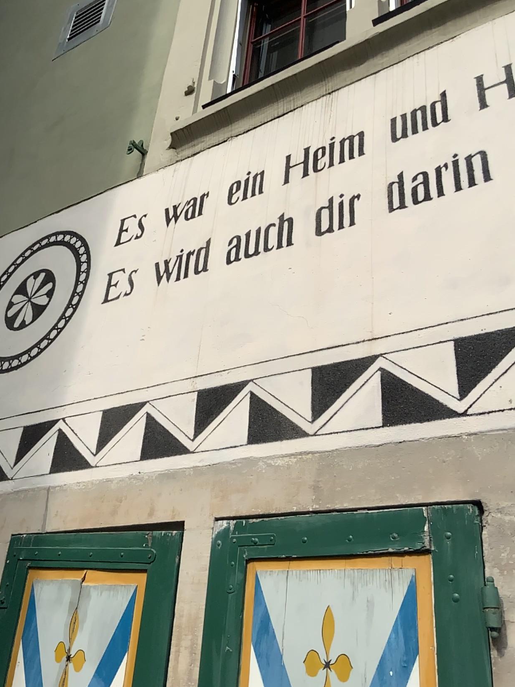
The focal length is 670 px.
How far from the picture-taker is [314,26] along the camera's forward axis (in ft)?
9.94

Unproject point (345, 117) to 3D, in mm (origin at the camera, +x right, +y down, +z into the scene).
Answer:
(299, -768, 2246)

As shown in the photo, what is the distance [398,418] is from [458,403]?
153mm

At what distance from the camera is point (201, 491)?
1919 mm

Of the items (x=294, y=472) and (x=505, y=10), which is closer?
(x=294, y=472)

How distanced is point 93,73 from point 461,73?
2.22 metres

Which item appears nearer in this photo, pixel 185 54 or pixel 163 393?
pixel 163 393

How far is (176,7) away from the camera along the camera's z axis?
3247mm

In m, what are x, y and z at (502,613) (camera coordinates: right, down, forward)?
(0.50, 0.55, 1.39)

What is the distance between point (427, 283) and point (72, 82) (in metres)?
2.70

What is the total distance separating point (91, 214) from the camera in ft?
9.53

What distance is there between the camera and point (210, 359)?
2.11 meters

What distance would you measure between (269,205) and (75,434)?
3.37 feet

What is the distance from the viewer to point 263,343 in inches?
79.6

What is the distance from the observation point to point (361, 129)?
217 centimetres

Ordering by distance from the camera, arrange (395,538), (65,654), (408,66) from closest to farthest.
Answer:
(395,538) → (65,654) → (408,66)

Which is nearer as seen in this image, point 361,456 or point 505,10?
point 361,456

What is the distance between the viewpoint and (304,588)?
5.35 feet

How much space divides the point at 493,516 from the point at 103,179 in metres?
2.23

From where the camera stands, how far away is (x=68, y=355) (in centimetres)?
253

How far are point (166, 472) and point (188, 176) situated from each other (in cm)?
120

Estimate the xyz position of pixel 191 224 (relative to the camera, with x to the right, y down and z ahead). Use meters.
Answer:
(-0.24, -0.44, 2.47)

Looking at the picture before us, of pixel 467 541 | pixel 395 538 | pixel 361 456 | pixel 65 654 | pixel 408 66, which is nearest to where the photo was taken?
pixel 467 541
